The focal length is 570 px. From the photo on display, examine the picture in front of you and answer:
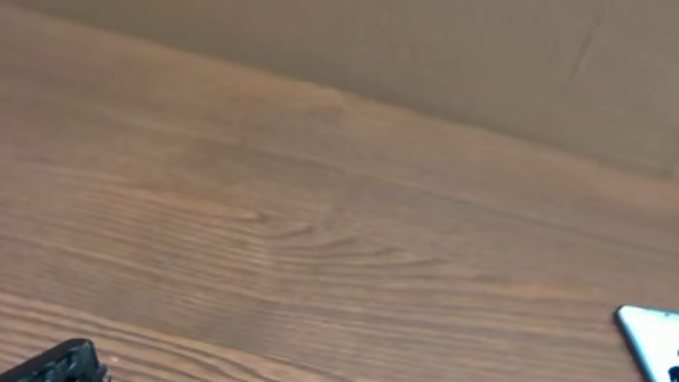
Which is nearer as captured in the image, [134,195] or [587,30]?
[134,195]

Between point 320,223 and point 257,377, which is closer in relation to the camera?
point 257,377

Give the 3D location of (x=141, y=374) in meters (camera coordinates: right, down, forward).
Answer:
(-0.096, 0.089, 0.283)

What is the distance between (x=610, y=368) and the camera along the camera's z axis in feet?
1.13

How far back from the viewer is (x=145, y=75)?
553 mm

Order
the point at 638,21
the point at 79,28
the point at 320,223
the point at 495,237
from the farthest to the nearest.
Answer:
the point at 79,28
the point at 638,21
the point at 495,237
the point at 320,223

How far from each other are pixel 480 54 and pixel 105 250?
1.353 ft

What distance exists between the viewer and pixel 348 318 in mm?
338

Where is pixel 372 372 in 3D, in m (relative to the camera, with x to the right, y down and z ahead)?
(0.018, 0.098, 0.309)

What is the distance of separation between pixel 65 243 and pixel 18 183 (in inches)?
2.80

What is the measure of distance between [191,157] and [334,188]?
11.4cm

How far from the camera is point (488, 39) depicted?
1.877 ft

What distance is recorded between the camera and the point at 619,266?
0.44m

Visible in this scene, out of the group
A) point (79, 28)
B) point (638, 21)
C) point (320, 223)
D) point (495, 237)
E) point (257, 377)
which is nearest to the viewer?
point (257, 377)

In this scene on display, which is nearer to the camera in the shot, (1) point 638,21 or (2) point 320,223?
(2) point 320,223

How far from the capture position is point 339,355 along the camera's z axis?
315 mm

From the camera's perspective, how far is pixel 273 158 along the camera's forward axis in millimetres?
472

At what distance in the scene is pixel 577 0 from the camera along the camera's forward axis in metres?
0.54

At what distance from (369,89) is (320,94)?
0.195ft

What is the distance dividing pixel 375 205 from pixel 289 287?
12.0 cm

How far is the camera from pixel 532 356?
0.34 meters

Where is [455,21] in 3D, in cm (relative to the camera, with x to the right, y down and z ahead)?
(12.0, -17.4, 56.9)

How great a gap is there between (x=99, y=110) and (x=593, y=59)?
1.554ft
